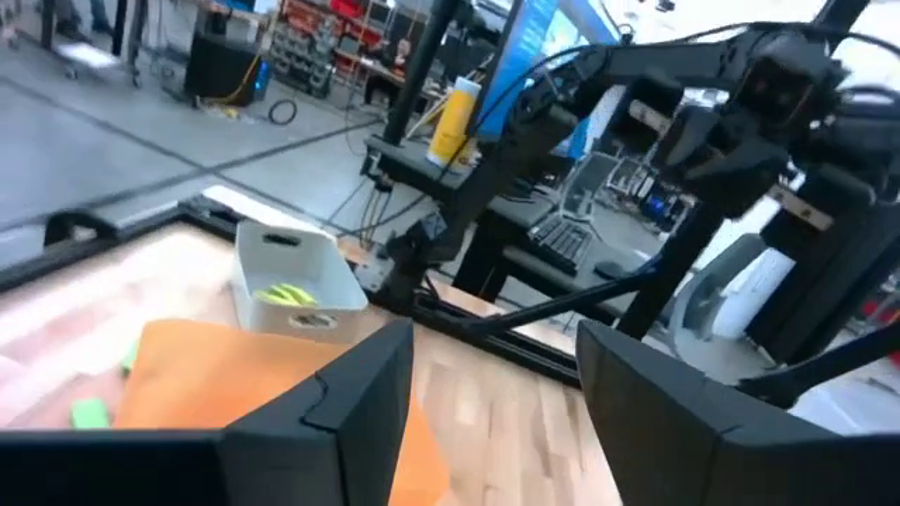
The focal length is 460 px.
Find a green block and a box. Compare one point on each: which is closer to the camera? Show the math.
Green block: pixel (89, 408), depth ≈ 37.8 cm
Box: pixel (283, 255), depth ≈ 66.6 cm
Compare the depths: 37.8 < 66.6
Answer: green block
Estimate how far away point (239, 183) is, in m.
2.835
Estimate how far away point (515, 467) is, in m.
0.538
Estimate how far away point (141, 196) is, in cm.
235.9
